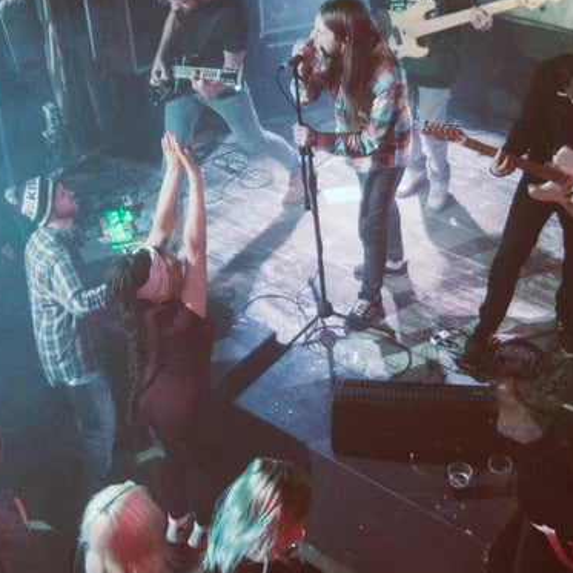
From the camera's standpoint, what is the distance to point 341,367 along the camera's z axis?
13.4ft

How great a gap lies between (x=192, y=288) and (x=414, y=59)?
2486 millimetres

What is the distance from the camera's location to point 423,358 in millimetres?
4209

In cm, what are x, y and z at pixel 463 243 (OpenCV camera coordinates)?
(102, -25, 505)

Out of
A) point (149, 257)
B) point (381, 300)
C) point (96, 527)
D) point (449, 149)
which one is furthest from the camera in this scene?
point (449, 149)

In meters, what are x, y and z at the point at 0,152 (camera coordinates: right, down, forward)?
(-1.72, -0.80, 5.11)

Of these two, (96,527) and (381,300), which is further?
(381,300)

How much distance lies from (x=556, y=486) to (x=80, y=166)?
4.50 m

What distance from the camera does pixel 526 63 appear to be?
605cm

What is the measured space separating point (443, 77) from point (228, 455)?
2645 mm

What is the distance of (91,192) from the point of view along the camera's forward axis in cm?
589

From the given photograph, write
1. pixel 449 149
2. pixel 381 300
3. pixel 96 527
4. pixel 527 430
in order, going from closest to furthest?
pixel 96 527, pixel 527 430, pixel 381 300, pixel 449 149

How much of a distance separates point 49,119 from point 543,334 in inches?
146

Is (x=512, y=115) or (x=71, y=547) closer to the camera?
(x=71, y=547)

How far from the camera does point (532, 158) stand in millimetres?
3715

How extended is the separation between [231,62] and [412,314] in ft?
6.22

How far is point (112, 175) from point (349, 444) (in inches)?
133

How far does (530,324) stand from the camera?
14.5ft

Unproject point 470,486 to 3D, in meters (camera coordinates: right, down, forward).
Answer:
(0.67, 0.72, 3.26)

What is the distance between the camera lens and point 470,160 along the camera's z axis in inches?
229

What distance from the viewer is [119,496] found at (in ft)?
8.36

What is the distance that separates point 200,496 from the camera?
367cm

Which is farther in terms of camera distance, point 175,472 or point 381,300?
point 381,300
